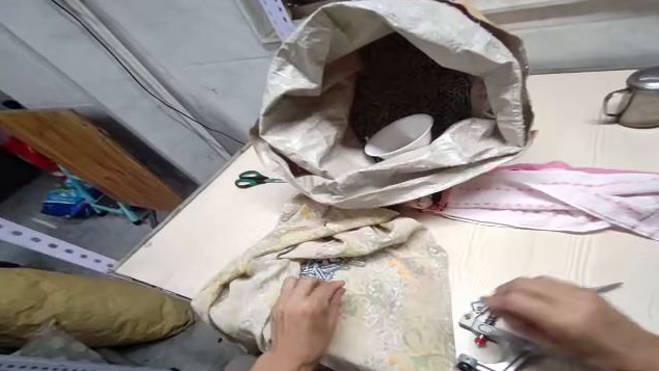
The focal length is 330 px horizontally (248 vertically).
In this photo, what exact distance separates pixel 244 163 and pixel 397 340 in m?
0.57

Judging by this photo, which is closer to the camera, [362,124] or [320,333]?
[320,333]

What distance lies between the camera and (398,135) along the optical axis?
1.696 feet

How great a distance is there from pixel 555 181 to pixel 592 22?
451 mm

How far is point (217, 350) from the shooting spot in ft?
3.85

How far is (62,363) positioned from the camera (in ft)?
2.79

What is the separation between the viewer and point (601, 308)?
0.21 meters

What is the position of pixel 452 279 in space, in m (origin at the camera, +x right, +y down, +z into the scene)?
(0.160, 0.160, 0.389)

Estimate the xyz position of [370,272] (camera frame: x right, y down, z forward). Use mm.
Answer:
(57, 160, 433)

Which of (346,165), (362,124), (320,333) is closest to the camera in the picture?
(320,333)

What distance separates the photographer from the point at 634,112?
1.622 ft

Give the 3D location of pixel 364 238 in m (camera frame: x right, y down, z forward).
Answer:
(0.049, 0.097, 0.439)

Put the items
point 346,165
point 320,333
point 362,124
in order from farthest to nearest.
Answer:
point 362,124, point 346,165, point 320,333

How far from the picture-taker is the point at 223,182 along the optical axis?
2.409ft

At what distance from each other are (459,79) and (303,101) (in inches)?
11.98

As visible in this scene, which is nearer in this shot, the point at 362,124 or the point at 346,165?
the point at 346,165

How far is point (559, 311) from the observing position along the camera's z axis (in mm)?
207

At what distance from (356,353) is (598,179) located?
16.94 inches

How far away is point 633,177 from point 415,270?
0.32 metres

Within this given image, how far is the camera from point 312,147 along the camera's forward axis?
479mm

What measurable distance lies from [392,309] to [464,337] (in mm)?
93

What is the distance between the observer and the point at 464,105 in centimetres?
60.1
